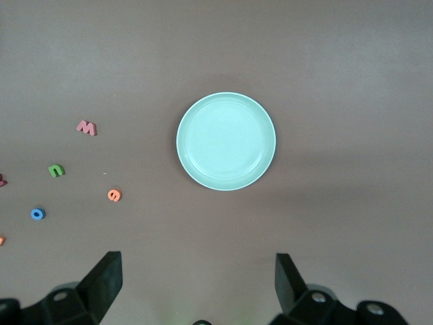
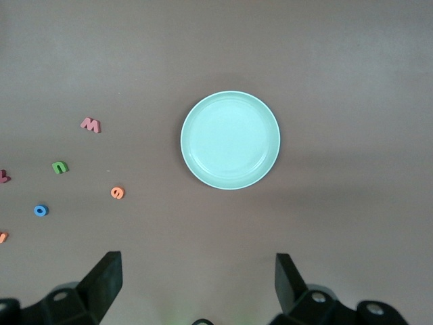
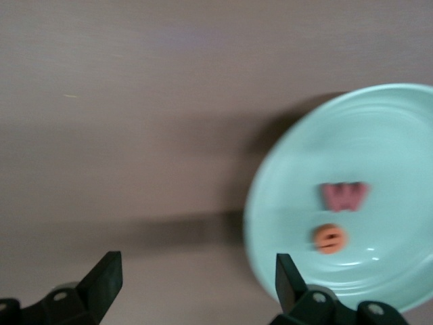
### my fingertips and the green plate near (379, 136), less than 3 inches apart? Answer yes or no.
No

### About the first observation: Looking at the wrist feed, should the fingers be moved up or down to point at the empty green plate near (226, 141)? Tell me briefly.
Nudge it up.

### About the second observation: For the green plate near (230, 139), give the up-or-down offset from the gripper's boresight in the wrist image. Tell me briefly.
2.5 inches up relative to the gripper axis.

